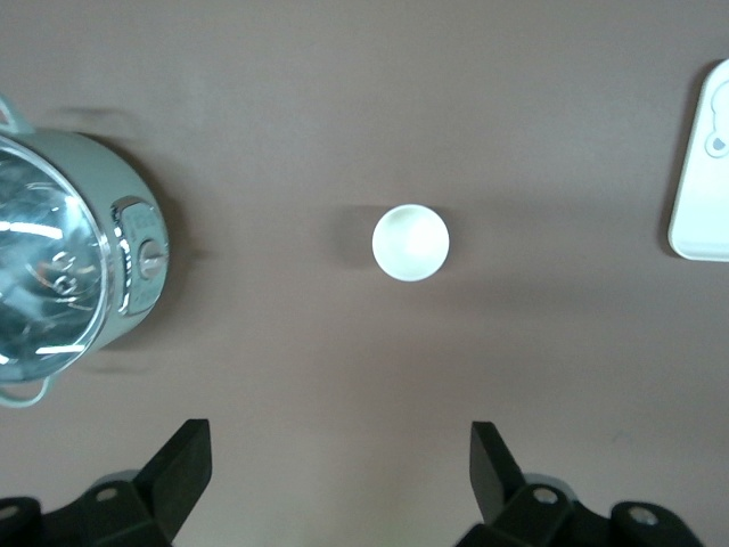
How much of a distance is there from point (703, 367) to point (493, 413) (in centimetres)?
27.5

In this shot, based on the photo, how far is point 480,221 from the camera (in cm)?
52.3

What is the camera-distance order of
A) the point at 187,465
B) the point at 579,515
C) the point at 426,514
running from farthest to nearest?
the point at 426,514 → the point at 187,465 → the point at 579,515

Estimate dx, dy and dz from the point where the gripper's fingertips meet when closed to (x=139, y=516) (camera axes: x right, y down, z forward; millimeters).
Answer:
(-42, -8, -65)

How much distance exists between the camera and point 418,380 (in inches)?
22.53

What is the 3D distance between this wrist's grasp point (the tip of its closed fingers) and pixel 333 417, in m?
0.441

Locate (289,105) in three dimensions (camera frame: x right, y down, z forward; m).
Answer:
(-0.087, -0.193, 0.492)

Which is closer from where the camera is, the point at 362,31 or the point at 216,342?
the point at 362,31

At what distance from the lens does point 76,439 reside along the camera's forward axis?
23.52 inches

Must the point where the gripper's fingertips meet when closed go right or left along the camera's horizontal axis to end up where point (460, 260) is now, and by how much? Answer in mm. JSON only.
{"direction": "right", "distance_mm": 122}

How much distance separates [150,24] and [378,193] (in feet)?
1.002

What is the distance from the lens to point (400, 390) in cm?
57.6

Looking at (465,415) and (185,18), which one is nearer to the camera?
(185,18)

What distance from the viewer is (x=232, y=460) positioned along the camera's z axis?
60.4 centimetres

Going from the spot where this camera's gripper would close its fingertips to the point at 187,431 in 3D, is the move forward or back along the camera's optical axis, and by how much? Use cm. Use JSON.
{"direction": "back", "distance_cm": 2.3}

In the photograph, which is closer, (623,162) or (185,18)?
(185,18)

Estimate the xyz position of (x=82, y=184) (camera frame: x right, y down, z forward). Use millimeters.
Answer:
(-257, -85, 394)

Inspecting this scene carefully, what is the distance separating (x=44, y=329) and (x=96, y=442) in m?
0.208

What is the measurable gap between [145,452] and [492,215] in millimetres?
557

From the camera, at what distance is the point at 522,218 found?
1.709 ft

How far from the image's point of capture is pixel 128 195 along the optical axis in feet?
1.450

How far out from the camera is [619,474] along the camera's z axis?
60.5 centimetres

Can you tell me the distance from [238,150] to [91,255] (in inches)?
7.74

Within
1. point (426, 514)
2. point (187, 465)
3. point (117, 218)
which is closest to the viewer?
point (187, 465)

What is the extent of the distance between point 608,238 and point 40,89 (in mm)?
675

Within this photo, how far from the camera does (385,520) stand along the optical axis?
62.6cm

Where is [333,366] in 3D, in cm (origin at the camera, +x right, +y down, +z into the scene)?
(-4.5, 11.3, 56.9)
